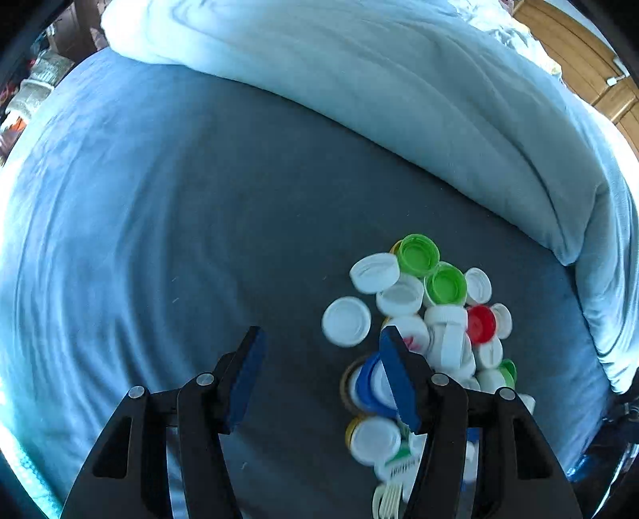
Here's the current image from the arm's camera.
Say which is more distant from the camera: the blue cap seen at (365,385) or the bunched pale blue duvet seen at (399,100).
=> The bunched pale blue duvet is farther.
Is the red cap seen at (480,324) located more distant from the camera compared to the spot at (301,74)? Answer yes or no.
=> No
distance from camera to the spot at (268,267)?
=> Roughly 11.9 cm from the viewpoint.
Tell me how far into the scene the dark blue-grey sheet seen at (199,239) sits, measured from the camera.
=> It's 11.8 cm away.
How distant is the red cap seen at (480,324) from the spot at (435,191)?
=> I get 9.2 cm.
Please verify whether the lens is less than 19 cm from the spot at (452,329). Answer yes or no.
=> Yes
